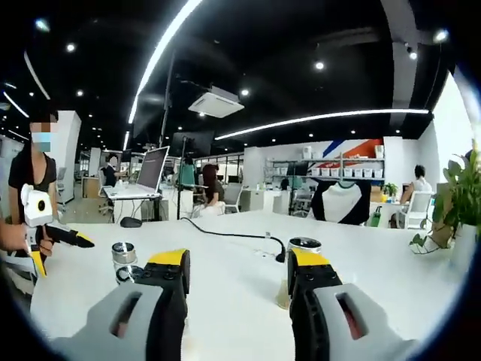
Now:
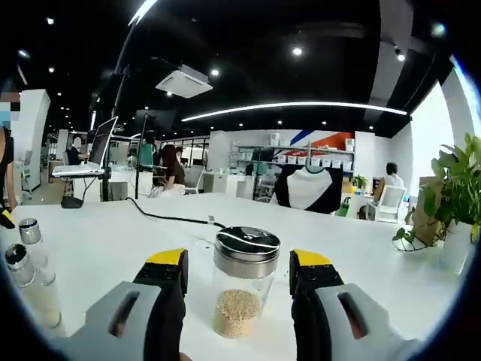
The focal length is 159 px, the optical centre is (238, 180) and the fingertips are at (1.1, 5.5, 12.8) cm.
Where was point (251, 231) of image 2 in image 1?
[307, 239]
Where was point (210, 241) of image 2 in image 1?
[268, 251]
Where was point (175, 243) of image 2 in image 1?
[239, 254]
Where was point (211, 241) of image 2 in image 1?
[268, 252]
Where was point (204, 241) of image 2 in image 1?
[262, 252]
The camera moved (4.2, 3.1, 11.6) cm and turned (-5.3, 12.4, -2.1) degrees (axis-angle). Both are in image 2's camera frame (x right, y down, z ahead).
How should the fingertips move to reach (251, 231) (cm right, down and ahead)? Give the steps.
Same point in image 1: (307, 239)
Lens distortion: too large to triangulate
Depth by eye ≈ 13.7 cm
Right of the camera ≈ 1.1 cm
Down from the camera ≈ 4.6 cm
From the fingertips = (right, down, depth) - fingertips = (1.1, 4.6, 13.7) - (1.1, 5.5, 12.8) = (0.0, -0.9, 0.9) cm
If I closed now, would that point be between the fingertips? maybe
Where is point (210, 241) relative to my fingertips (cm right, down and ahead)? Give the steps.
Same point in image 1: (268, 251)
Lens distortion: too large to triangulate
Depth by eye ≈ 35.7 cm
Right of the camera ≈ -6.6 cm
Down from the camera ≈ 14.5 cm
From the fingertips = (right, down, depth) - fingertips = (-6.6, 14.5, 35.7) - (1.1, 5.5, 12.8) = (-7.7, 9.0, 22.9) cm
If I closed now, would that point be between the fingertips? no
